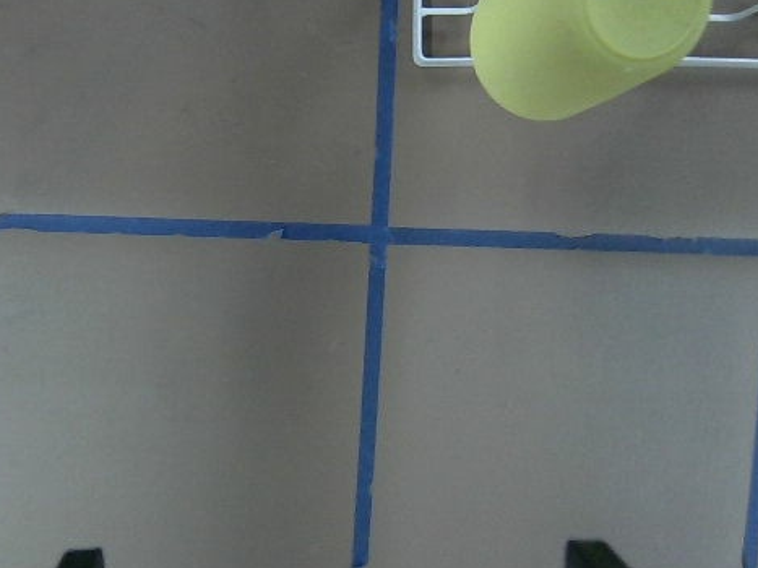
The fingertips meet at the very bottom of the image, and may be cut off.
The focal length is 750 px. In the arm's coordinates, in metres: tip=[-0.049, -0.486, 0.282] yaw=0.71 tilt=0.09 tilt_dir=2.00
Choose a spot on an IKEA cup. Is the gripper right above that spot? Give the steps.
IKEA cup: at (598, 13)
Spot straight below the gripper: (285, 378)
Gap right in the image ≈ 0.110 m
Gap up in the image ≈ 0.153 m
Image right, in the arm's axes = (cos(yaw), sin(yaw)) = (cos(0.71), sin(0.71)) = (0.758, 0.652)
Image up, in the arm's axes = (-sin(yaw), cos(yaw)) = (-0.652, 0.758)
Move = gap right × image right + gap up × image up = 0.110 × (0.758, 0.652) + 0.153 × (-0.652, 0.758) = (-0.016, 0.188) m
Target = tip + move = (-0.049, -0.486) + (-0.016, 0.188) = (-0.065, -0.298) m
Length of the move = √((-0.016)² + 0.188²) = 0.189 m
Lined up (within 0.02 m)? 0.189 ≥ 0.02, so no
